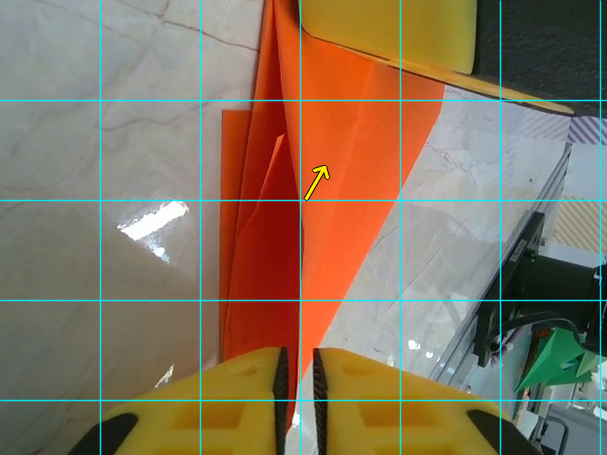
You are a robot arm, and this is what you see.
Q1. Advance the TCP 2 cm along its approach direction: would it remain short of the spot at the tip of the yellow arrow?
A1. Yes.

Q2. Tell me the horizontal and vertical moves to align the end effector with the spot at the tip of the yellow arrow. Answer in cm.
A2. Right by 0.7 cm; up by 3.3 cm.

